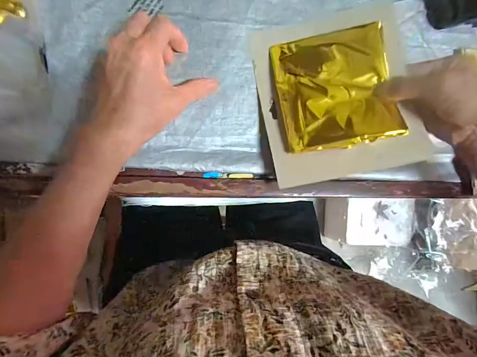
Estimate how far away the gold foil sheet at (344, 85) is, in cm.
33.8
